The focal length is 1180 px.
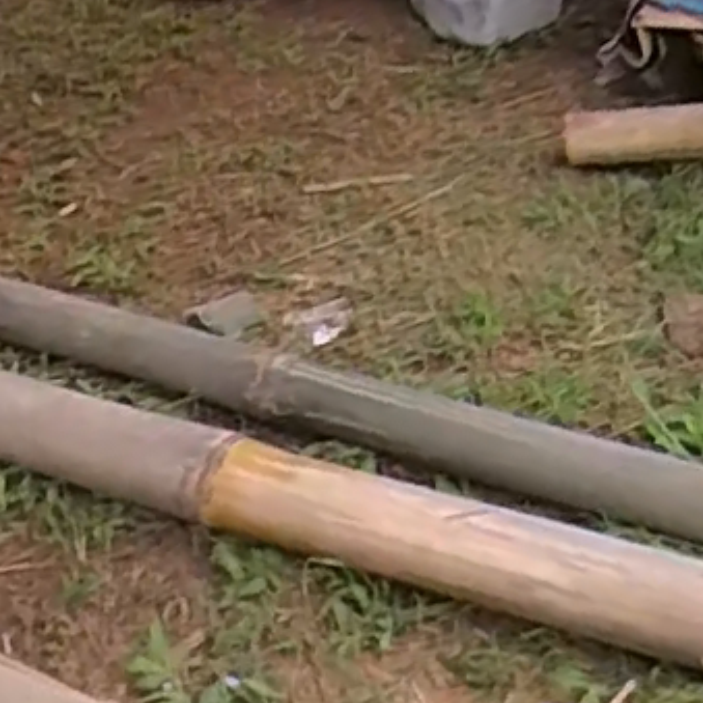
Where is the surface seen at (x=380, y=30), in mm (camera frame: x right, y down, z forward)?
(43, -473, 1718)

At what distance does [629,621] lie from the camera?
0.815 meters

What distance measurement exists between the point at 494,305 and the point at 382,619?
1.274 feet

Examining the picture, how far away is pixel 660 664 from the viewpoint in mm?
809

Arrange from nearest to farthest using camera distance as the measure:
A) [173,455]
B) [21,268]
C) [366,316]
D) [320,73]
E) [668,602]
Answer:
[668,602] → [173,455] → [366,316] → [21,268] → [320,73]

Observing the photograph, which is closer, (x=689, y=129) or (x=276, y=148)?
(x=689, y=129)

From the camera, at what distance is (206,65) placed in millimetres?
1724

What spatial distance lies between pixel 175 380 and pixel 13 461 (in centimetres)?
15.8

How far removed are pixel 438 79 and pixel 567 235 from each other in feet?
1.352

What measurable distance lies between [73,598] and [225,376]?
0.232 m

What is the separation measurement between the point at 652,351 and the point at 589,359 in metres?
0.057

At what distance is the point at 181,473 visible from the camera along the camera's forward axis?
923mm

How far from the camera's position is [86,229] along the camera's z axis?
136.8cm

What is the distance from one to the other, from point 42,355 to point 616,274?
1.893 ft

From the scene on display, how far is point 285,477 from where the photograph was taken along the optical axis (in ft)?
2.989

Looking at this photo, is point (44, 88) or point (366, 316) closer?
point (366, 316)

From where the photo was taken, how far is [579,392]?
1.067 metres

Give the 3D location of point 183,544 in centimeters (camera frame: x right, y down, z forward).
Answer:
(-13.7, 15.7, 96.0)

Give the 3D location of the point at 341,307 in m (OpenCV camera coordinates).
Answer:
(-0.011, -0.045, 1.200)

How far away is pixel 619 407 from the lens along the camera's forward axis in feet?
3.469

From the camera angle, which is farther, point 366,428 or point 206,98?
point 206,98

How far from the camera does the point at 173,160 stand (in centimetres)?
147.8

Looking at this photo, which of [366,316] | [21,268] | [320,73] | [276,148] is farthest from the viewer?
[320,73]
